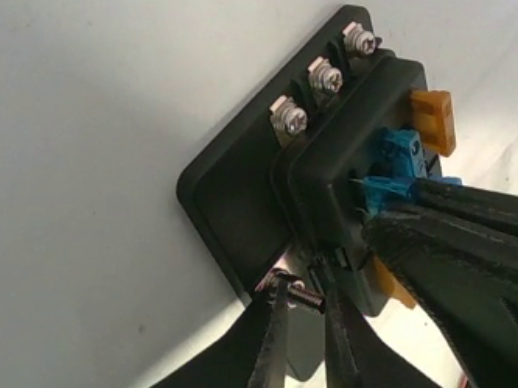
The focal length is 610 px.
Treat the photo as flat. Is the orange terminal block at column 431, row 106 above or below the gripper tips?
Above.
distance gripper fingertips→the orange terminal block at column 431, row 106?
0.060m.
